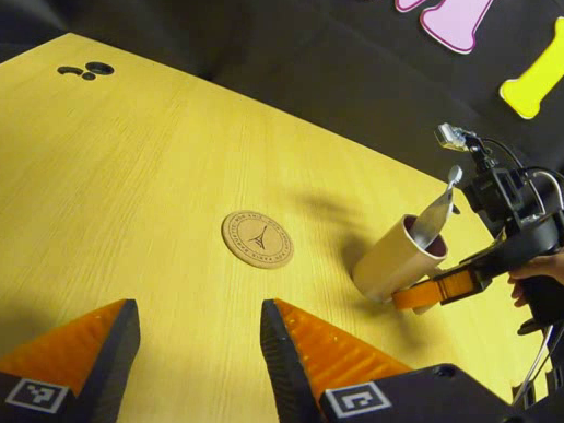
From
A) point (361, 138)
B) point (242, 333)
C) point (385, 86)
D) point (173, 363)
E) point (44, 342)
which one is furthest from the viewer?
point (361, 138)

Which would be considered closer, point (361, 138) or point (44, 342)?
point (44, 342)

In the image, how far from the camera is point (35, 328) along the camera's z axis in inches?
7.69

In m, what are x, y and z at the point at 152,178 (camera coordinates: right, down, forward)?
(-0.149, -0.041, 0.382)

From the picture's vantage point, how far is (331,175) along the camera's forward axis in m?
0.619

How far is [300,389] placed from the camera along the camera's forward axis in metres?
0.095

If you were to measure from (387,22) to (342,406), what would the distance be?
2.187 ft

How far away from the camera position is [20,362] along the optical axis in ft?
0.269

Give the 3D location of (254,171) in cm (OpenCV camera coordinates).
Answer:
(-4.0, -6.7, 50.6)

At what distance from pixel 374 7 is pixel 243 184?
0.435 meters

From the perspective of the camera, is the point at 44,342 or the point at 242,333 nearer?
the point at 44,342

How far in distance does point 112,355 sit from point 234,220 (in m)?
0.302

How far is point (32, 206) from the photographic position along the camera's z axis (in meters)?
0.262

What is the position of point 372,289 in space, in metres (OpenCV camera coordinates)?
(0.111, 0.108, 0.409)

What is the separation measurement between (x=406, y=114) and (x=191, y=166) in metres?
0.514

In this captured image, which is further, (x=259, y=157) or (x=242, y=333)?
(x=259, y=157)

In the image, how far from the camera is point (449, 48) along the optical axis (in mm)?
582

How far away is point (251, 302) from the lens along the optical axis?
0.328 m

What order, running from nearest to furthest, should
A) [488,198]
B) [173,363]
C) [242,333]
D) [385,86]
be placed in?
1. [173,363]
2. [242,333]
3. [488,198]
4. [385,86]

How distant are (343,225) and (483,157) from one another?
22.9 centimetres

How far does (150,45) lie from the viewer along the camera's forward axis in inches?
22.16

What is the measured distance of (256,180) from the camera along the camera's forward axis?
1.600 ft

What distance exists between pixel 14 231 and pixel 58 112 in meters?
0.228
